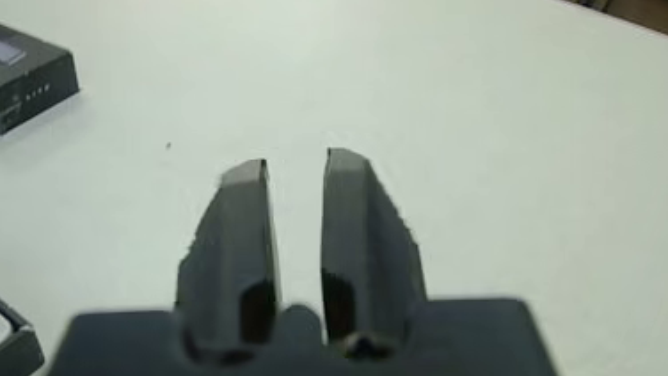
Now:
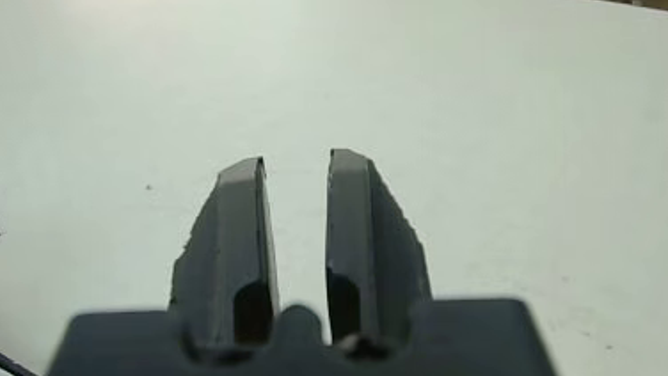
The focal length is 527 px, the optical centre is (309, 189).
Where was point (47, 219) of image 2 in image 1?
[58, 160]
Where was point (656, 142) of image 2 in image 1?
out of view
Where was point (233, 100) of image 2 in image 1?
[265, 70]
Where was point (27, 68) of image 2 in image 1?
[57, 1]
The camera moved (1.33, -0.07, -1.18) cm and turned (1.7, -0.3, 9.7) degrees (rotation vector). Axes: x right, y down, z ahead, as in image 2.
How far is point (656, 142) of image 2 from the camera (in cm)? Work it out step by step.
In image 1: out of view, so can't triangulate
Estimated depth ≈ 34.2 cm
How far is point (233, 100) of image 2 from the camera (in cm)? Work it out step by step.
In image 1: (265, 70)
Lens distortion: small
Corrected for the turn = (265, 70) rotated by (-1.7, 0.3, -9.7) degrees = (250, 95)
Shift in x = 250 - 233 = 17 px
Pixels from centre = 250 - 309 = -59 px
Depth = (focal length · move right - pixels from centre · move ahead) / shift = (527 · 1.33 - (-59) · (-1.18)) / 17 = (700.91 - 69.62) / 17 = 631.29 / 17 = 37.1 cm
